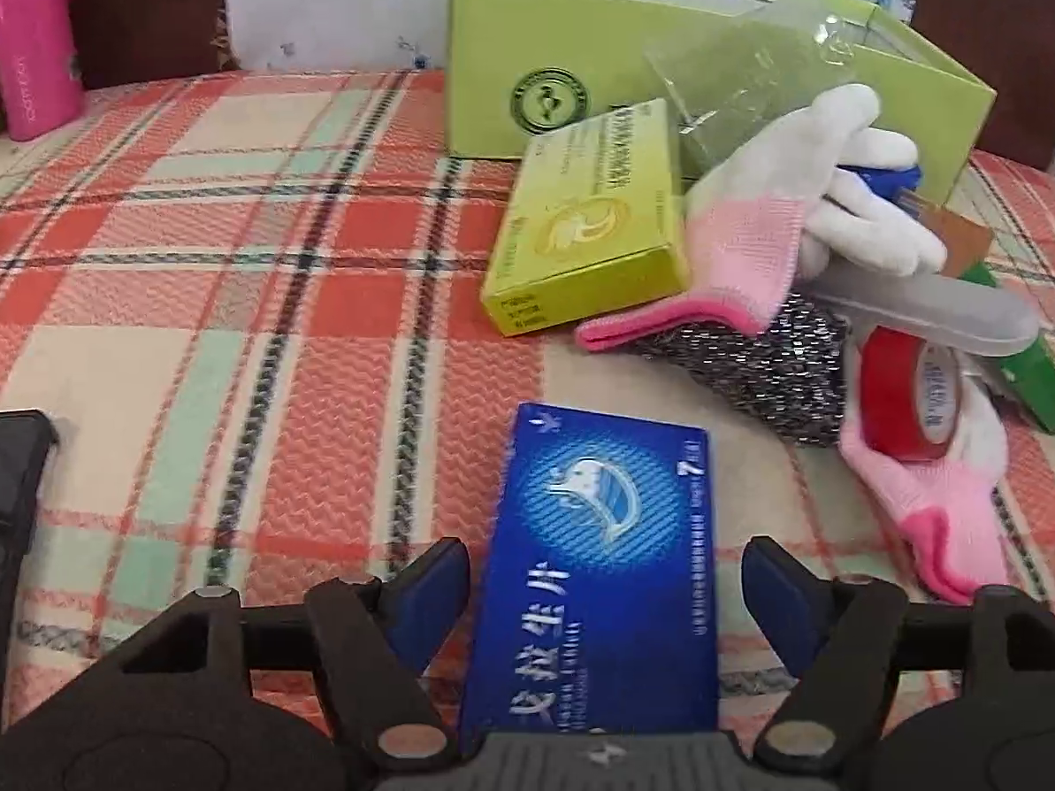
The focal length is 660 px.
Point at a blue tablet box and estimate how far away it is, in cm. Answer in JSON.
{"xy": [596, 626], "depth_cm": 13.2}
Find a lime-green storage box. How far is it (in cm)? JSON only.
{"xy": [552, 19], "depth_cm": 24.8}
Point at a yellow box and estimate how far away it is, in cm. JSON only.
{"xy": [592, 227], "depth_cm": 21.3}
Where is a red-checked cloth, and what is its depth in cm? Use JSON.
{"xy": [227, 279], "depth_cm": 22.1}
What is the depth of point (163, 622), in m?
0.076
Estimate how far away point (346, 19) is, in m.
0.364
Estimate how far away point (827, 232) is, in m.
0.196
